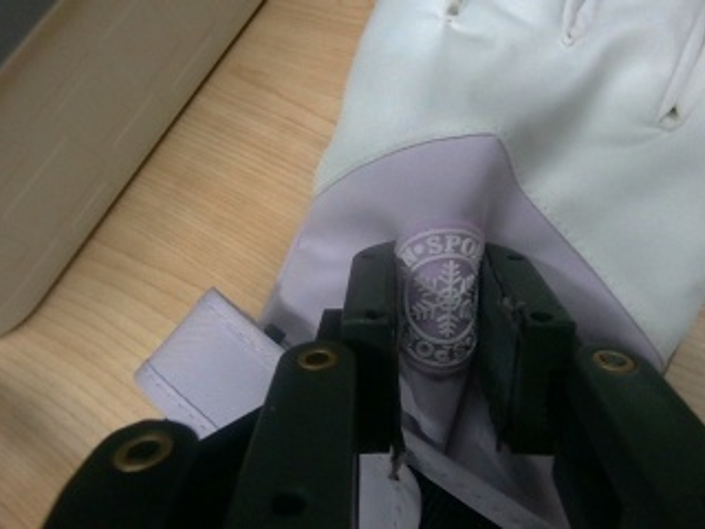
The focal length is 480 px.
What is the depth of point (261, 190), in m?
0.207
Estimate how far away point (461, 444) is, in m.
0.094
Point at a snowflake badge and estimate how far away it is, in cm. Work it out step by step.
Location: (441, 300)
Edge pixels: (439, 230), (439, 375)
Size in pixels = 375 − 230 = 145 px
Real size ≈ 2.9 cm
Depth = focal length × real size ÷ size in pixels = 480 × 2.9 ÷ 145 = 9.6 cm
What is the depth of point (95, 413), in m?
0.188
